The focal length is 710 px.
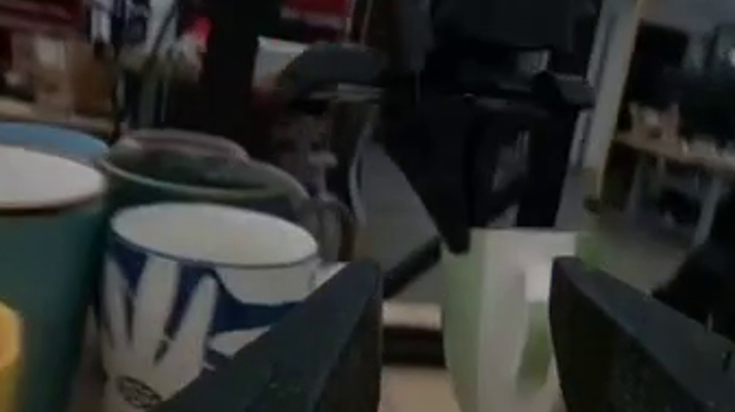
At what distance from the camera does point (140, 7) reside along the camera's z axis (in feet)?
7.992

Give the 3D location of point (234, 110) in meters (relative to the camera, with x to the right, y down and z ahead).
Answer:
(-0.121, -0.089, 0.655)

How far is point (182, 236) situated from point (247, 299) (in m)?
0.038

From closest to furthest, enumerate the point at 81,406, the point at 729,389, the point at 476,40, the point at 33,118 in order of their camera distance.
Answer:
1. the point at 729,389
2. the point at 81,406
3. the point at 476,40
4. the point at 33,118

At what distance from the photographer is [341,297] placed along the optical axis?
9.1 cm

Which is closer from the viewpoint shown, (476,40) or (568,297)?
(568,297)

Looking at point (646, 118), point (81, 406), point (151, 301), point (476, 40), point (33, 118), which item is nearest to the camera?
point (151, 301)

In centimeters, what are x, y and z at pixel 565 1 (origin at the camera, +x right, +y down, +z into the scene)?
(9.8, -10.2, 34.0)

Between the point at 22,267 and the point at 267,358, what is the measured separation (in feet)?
0.691

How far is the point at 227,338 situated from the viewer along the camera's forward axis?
26.1cm

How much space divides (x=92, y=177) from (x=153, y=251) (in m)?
0.057

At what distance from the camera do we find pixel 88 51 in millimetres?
2942

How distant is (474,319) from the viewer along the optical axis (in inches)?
15.12

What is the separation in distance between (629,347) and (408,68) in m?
0.285

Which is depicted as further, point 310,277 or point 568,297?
point 310,277

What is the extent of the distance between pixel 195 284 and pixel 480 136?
0.182m

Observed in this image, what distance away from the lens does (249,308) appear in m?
0.260

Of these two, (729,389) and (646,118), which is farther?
(646,118)

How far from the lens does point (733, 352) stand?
71 mm

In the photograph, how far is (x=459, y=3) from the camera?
0.357 m

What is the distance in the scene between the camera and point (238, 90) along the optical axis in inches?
25.65

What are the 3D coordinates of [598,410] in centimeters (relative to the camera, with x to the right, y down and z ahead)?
(2.9, 2.5, 8.6)

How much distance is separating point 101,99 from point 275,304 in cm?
290.4
